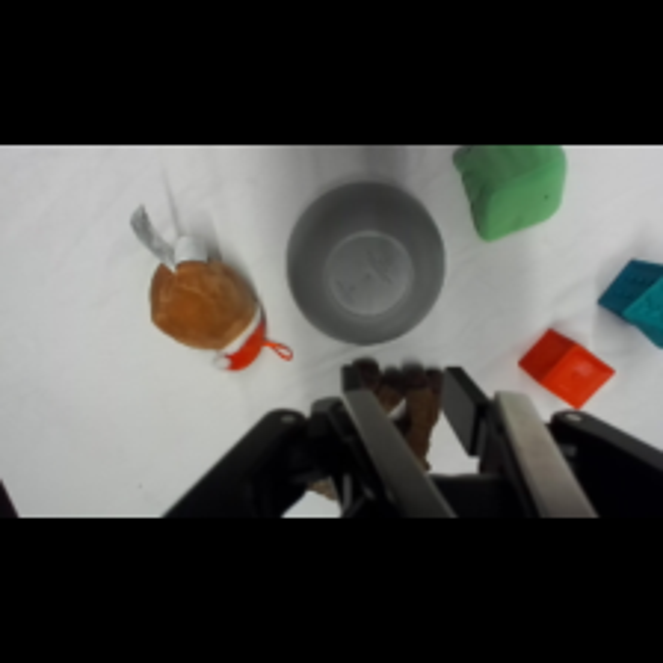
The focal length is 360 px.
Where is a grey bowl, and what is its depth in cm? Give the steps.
Location: (368, 258)
Edges: (365, 184), (365, 344)
Size in the image = 344 - 184 = 160 px
Physical size ≈ 16.2 cm
Distance = focal length × physical size / size in the image = 360 × 16.2 / 160 = 36.5 cm
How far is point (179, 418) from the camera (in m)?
0.465
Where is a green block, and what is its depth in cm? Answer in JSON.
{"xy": [510, 190], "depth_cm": 34.0}
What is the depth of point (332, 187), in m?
0.380
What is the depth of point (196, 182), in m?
0.380
